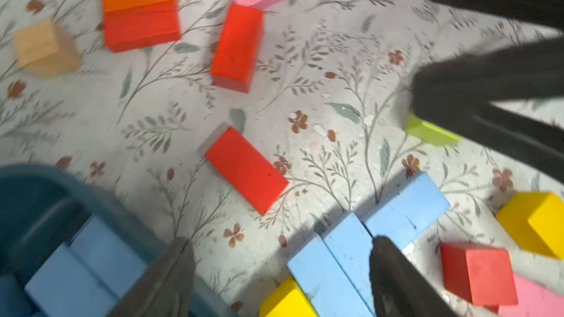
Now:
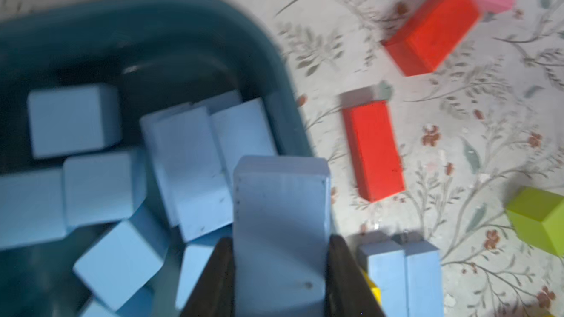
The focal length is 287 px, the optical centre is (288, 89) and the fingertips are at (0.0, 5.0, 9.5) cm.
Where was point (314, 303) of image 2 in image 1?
out of view
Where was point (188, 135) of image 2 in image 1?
[59, 275]
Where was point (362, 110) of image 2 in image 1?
[217, 148]
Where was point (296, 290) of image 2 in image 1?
out of view
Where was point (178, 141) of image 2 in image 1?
[54, 286]
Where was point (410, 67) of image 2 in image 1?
[240, 87]
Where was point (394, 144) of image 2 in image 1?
[262, 155]
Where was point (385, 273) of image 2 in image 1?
[314, 268]
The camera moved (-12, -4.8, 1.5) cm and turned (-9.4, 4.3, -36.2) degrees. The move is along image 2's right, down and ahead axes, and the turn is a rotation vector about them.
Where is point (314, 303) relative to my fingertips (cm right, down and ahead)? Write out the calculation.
In image 1: out of view, so can't triangulate
Depth by eye ≈ 7.6 cm
Right of the camera ≈ 0.7 cm
Down from the camera ≈ 5.4 cm
From the fingertips = (right, down, depth) − fingertips = (0.7, 5.4, 7.6) − (0.0, 5.0, 9.5) = (0.7, 0.4, -1.9) cm
Would the fingertips close on that exact spot? yes
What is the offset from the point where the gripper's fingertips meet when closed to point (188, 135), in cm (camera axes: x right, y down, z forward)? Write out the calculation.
In image 1: (59, 275)
Lens distortion: small
With the camera's turn undone = (59, 275) rotated by (9.4, -4.3, 36.2) degrees = (-21, 52)
Parallax in x = -21 − 188 = -209 px
Pixels from centre = -21 − 288 = -309 px
Depth = (focal length × move right − pixels from centre × move ahead) ÷ parallax = (287 × (-12) − (-309) × 1.5) ÷ (-209) = (-3444 − (-463.5)) ÷ (-209) = -2980.5 ÷ (-209) = 14.3 cm
Right of the camera ≈ -4.9 cm
Down from the camera ≈ 2.1 cm
From the fingertips = (right, down, depth) − fingertips = (-4.9, 2.1, 14.3) − (0.0, 5.0, 9.5) = (-4.9, -2.9, 4.8) cm
Would the fingertips close on that exact spot? no
